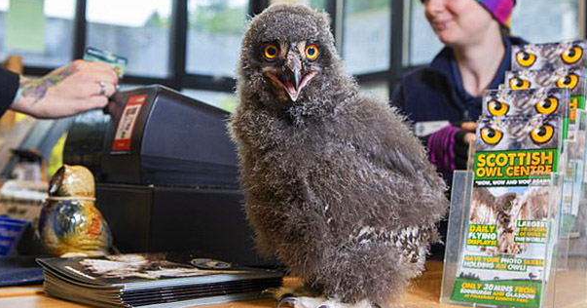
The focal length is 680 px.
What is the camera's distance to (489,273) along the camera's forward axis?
0.82 metres

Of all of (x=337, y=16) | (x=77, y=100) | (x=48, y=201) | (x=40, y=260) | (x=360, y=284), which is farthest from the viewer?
(x=337, y=16)

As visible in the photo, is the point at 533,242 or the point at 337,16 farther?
the point at 337,16

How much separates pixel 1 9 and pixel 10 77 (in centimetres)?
440

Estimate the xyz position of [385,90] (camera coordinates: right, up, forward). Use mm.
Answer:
(667, 460, 4906)

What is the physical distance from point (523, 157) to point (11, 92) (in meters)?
0.94

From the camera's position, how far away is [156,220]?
1.07 meters

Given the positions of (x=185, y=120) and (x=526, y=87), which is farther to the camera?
(x=185, y=120)

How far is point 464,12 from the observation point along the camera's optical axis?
1519mm

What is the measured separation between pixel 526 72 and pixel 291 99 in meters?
0.38

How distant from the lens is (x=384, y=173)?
2.43 ft

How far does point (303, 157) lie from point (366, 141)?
7 centimetres

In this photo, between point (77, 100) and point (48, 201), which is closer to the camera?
point (48, 201)

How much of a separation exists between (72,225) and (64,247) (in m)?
0.04

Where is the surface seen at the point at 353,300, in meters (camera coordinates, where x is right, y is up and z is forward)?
(0.07, -0.16, 0.75)

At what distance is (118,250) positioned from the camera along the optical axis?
1.12 m

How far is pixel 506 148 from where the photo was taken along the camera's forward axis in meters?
0.84

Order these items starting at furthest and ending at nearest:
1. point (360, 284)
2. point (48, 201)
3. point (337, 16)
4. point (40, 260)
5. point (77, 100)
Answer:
point (337, 16)
point (77, 100)
point (48, 201)
point (40, 260)
point (360, 284)

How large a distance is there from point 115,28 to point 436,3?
4468 mm

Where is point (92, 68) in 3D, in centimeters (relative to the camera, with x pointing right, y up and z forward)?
(-37, 16, 126)

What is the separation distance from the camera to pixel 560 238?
2.71 ft

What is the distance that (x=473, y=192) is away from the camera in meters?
0.86

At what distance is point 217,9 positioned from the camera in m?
6.00
